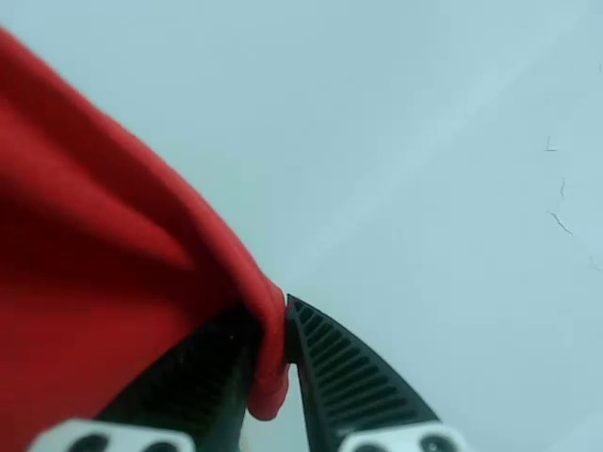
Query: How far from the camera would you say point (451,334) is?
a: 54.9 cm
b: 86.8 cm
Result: a
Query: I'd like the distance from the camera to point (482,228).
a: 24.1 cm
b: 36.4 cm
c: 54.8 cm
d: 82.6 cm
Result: c
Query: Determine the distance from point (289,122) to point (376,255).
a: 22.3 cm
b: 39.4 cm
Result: a
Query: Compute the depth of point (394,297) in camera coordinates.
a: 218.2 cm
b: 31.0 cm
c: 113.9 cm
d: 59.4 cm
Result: d
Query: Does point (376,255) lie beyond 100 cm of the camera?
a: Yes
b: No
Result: b
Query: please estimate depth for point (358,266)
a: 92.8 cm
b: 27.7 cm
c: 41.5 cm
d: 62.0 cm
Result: d
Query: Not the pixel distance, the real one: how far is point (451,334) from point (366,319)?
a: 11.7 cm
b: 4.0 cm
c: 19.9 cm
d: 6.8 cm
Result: a
